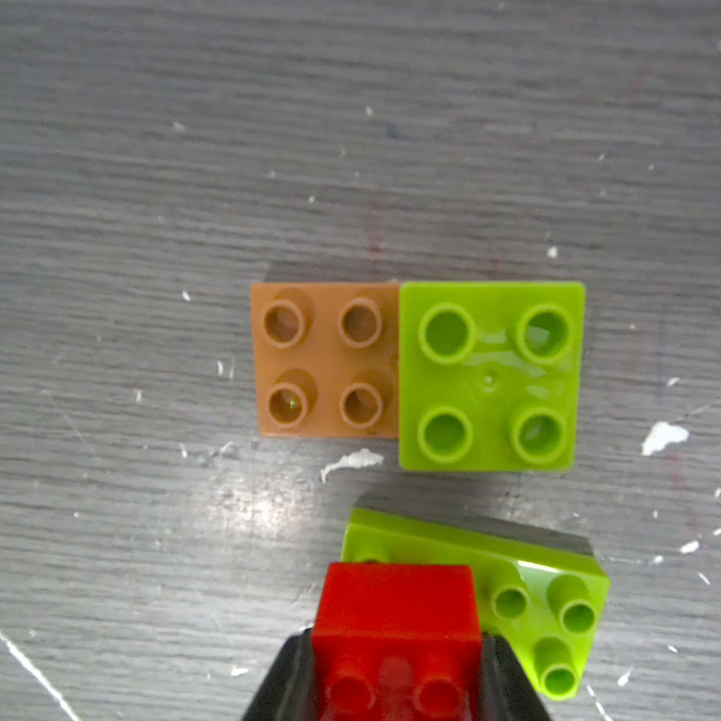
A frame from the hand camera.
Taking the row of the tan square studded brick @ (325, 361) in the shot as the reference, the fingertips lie below it.
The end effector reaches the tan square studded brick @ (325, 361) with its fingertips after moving 0.8 in left, 1.9 in up and 1.1 in forward.
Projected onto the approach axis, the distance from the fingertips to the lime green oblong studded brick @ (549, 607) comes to 0.6 in.
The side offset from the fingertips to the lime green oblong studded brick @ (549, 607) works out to 1.2 in right.
